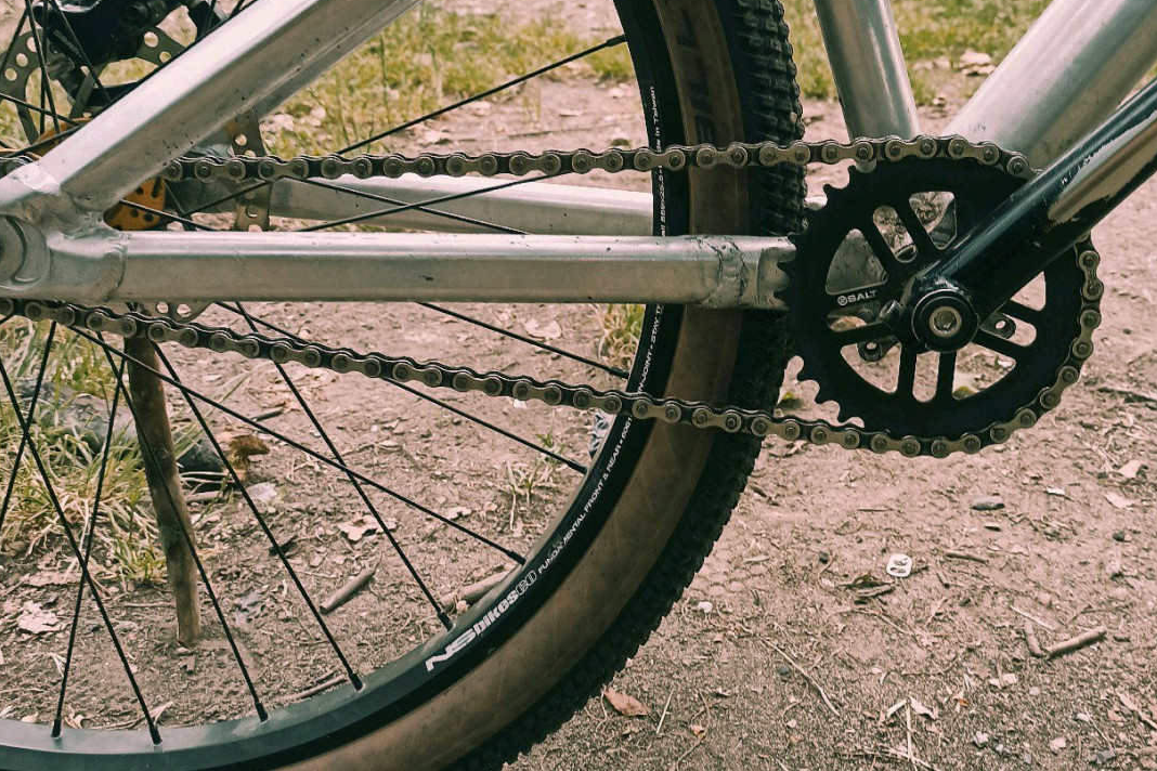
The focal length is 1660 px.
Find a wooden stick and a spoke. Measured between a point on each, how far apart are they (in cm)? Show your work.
Wooden stick: at (164, 483), depth ~ 79.7 cm
Spoke: at (346, 471), depth ~ 78.6 cm
Difference in the image plane ~ 9.0 cm
Depth difference = 79.7 - 78.6 = 1.1 cm
Distance = sqrt(difference in the image plane**2 + depth difference**2) = sqrt(9.0**2 + 1.1**2) = 9.1 cm
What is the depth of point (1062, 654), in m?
0.85
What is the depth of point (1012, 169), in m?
0.66
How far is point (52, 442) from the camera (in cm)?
97.1
